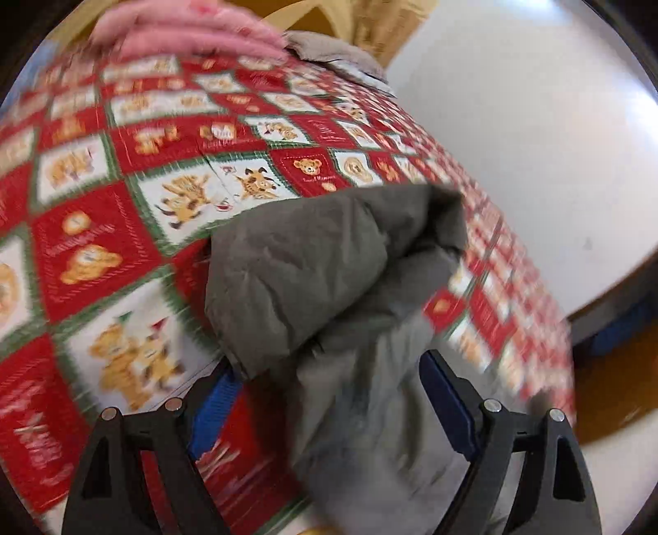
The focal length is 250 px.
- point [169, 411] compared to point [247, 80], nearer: point [169, 411]
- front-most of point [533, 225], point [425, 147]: point [425, 147]
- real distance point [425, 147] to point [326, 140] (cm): 55.9
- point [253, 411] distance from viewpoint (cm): 12.1
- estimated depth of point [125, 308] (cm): 10.7
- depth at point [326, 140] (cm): 33.4
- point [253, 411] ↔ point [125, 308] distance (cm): 9.4
